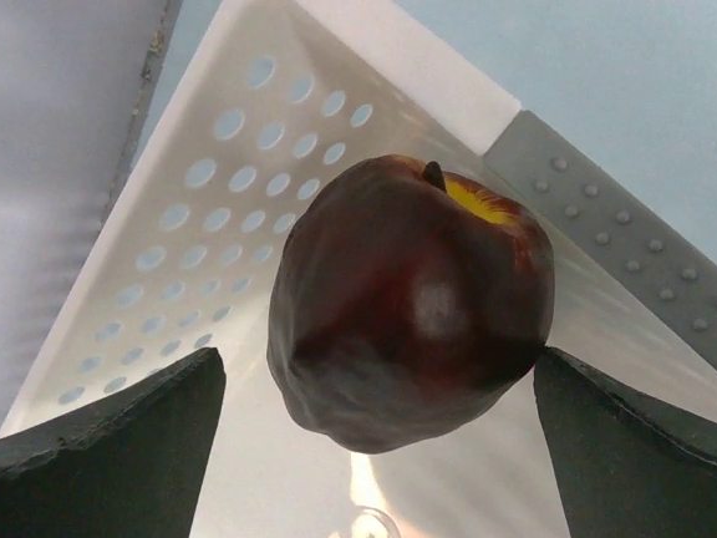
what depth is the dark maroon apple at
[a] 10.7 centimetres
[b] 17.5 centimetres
a
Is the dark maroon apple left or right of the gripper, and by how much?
0.7 centimetres right
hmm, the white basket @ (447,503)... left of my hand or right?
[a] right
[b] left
a
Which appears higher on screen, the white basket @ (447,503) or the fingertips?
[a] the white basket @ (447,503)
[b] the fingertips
b
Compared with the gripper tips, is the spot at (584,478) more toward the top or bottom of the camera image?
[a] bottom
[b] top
a
